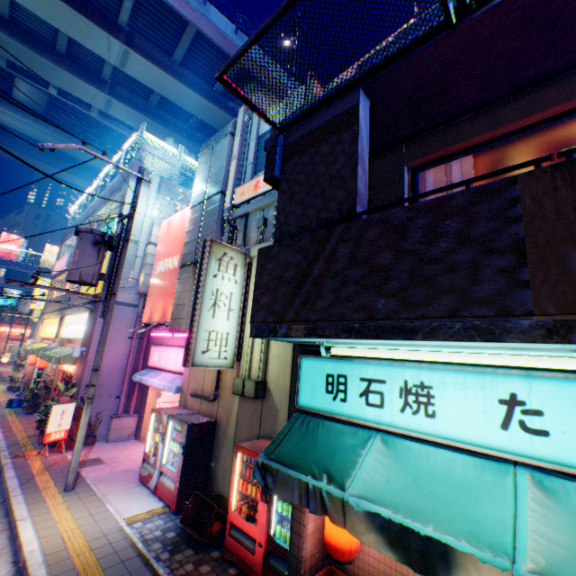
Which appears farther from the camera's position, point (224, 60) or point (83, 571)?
point (224, 60)

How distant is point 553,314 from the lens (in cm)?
181

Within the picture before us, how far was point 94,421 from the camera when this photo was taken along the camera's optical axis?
38.2 ft

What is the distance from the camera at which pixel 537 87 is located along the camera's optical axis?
3340 millimetres

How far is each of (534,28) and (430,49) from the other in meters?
0.92

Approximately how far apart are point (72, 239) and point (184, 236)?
1584 cm

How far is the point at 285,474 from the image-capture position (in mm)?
3246

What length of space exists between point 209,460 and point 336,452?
19.6 feet

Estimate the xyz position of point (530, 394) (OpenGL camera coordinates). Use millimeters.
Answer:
(2147, -944, -2549)

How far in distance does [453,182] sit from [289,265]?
2.68 m

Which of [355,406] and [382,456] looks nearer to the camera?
[382,456]

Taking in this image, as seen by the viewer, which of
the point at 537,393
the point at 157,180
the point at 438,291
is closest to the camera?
the point at 438,291

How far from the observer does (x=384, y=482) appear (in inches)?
111

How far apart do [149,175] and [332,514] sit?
16.7 m

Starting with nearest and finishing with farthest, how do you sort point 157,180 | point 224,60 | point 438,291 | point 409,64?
point 438,291 → point 409,64 → point 157,180 → point 224,60

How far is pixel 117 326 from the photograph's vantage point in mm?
12836

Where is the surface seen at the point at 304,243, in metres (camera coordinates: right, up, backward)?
(0.20, 0.53, -3.44)

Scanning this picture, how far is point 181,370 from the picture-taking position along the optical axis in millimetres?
11062

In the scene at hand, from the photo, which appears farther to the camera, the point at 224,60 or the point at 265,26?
the point at 224,60

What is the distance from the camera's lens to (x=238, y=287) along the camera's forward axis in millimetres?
8266

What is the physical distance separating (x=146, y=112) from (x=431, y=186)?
28.6m

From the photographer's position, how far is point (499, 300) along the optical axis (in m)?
2.02

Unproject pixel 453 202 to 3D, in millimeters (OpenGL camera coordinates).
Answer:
(1369, 712, -2387)
